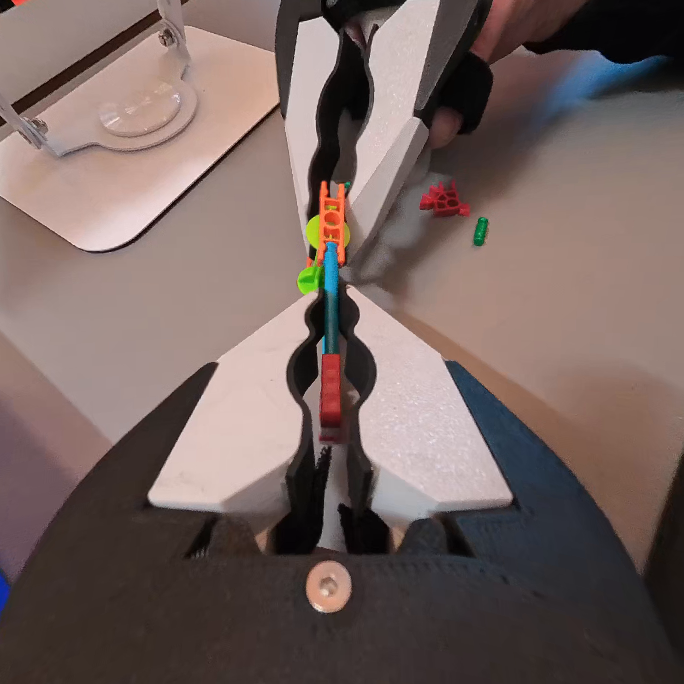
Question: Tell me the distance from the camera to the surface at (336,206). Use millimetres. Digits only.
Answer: 150

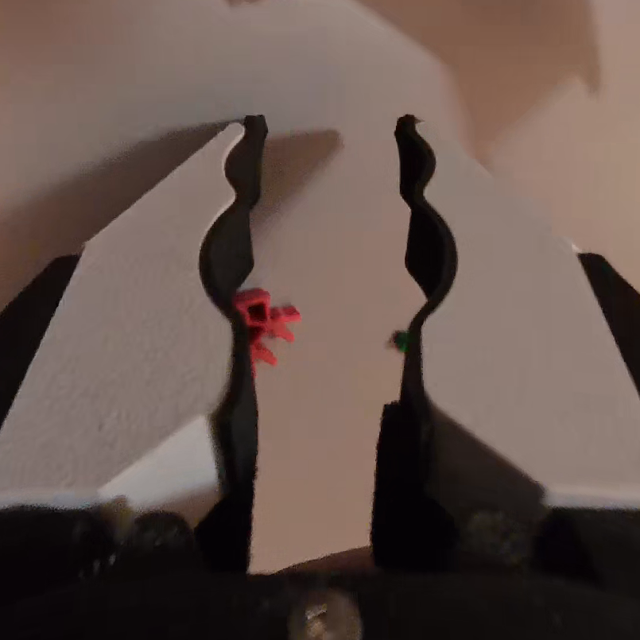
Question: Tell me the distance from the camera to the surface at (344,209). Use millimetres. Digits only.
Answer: 173

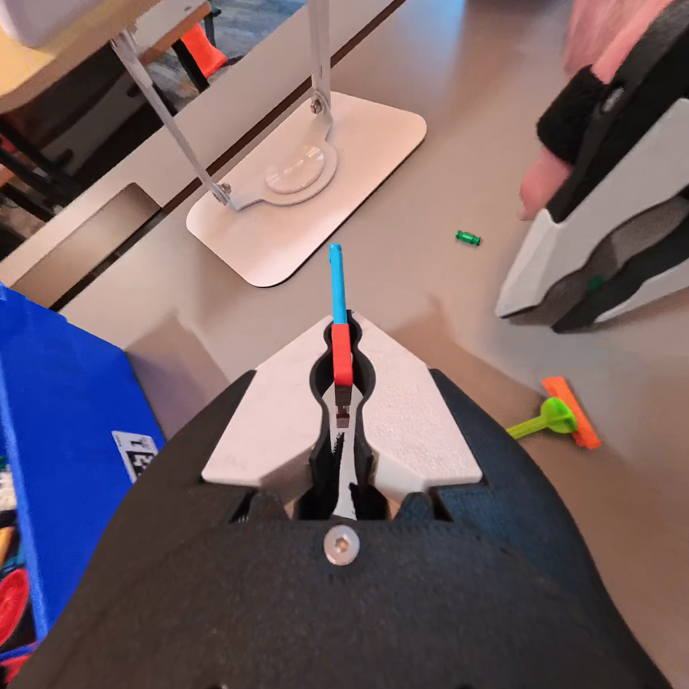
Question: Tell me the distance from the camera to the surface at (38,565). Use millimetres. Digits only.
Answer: 95

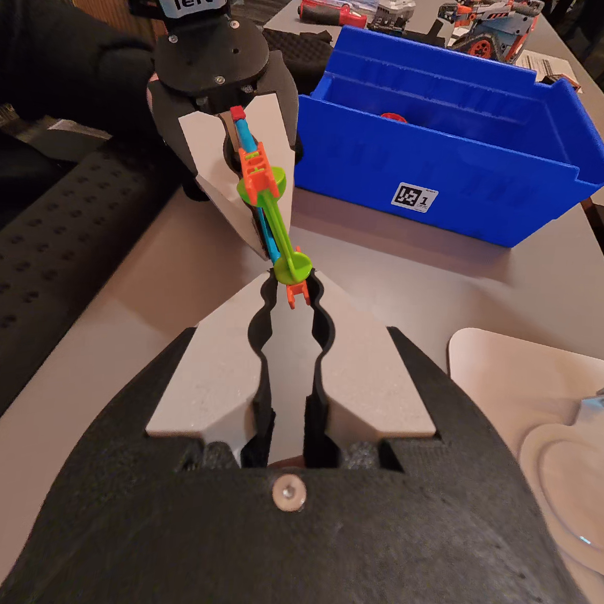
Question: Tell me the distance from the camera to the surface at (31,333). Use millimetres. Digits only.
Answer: 197

